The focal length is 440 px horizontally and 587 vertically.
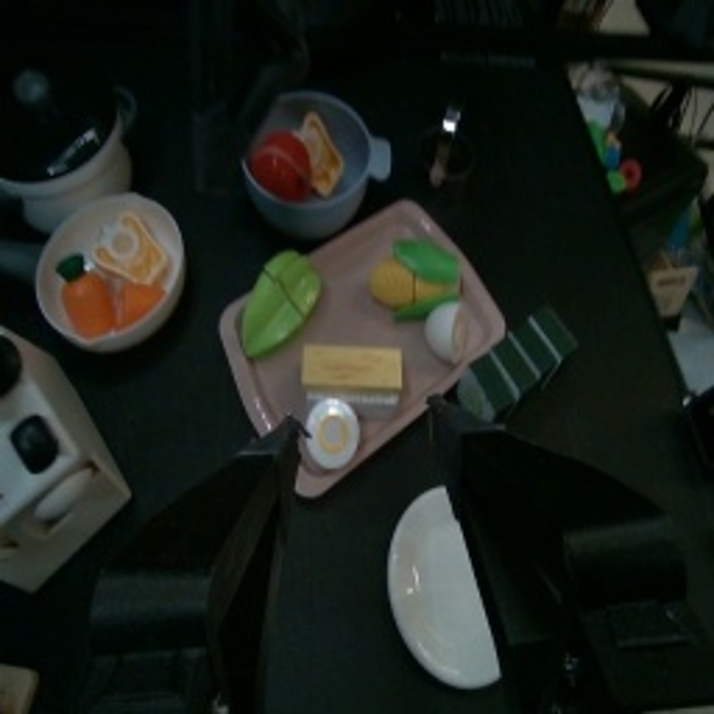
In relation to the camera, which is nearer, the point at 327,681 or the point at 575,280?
the point at 327,681

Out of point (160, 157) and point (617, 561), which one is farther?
point (160, 157)

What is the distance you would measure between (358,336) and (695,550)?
309 mm

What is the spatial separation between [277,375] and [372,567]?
0.476ft

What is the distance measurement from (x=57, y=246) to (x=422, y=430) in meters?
0.347

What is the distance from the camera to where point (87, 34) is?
56.5 cm

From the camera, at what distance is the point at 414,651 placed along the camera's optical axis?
0.303m

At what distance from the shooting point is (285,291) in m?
0.383

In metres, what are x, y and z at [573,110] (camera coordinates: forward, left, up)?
(0.577, -0.286, 0.250)

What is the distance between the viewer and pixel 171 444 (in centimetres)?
35.4

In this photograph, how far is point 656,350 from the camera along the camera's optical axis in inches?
16.90

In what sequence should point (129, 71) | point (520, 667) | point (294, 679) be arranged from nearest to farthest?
point (520, 667), point (294, 679), point (129, 71)

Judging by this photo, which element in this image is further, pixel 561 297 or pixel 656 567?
pixel 561 297

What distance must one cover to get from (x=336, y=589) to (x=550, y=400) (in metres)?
0.230

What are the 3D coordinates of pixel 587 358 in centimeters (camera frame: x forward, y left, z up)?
(41.9, -22.0, 0.1)

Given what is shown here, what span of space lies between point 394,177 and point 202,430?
11.73 inches

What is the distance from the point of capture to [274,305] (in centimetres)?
37.6

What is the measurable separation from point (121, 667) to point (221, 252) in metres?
0.398

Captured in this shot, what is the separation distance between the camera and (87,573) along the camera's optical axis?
312 millimetres

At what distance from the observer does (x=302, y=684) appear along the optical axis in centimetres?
29.7

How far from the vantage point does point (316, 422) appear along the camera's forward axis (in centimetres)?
34.6

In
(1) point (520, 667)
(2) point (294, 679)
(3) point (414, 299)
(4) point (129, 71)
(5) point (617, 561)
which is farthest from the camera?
(4) point (129, 71)

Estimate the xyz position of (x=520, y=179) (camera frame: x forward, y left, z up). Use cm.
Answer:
(51.3, -19.1, 16.0)
